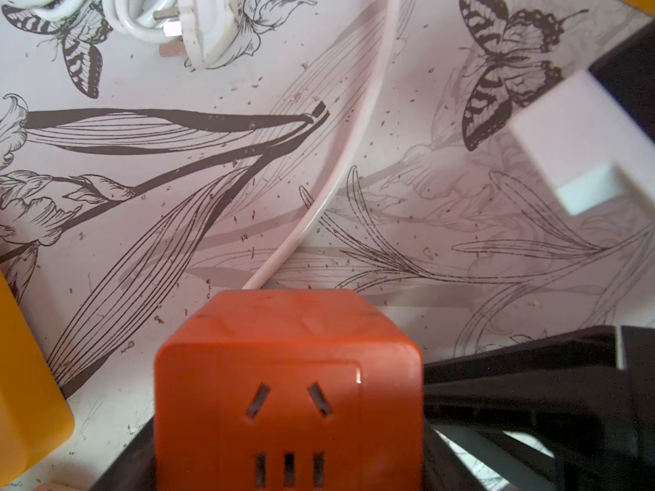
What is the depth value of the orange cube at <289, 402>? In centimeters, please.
Approx. 6.6 centimeters.

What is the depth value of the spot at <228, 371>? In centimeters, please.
Approx. 6.4 centimeters.

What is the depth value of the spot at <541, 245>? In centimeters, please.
Approx. 17.1 centimeters.

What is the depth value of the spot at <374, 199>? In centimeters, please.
Approx. 17.1 centimeters.

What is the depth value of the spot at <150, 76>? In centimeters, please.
Approx. 17.3 centimeters.

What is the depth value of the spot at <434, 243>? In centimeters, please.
Approx. 17.0 centimeters.

